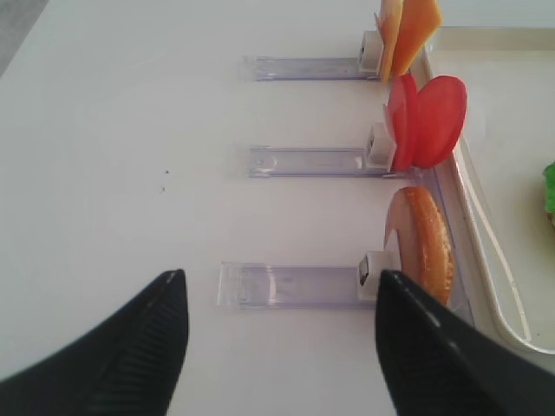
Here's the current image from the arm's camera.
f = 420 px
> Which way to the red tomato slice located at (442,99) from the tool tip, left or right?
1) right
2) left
1) right
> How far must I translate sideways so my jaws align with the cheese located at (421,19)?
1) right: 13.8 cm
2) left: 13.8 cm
1) right: 13.8 cm
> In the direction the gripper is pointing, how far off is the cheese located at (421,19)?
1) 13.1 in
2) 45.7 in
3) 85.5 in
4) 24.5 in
1) 13.1 in
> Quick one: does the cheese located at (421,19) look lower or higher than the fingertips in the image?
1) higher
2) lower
1) higher
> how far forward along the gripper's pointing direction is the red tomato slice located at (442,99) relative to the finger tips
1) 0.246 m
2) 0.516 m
1) 0.246 m
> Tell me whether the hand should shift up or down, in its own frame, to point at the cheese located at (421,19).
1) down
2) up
2) up
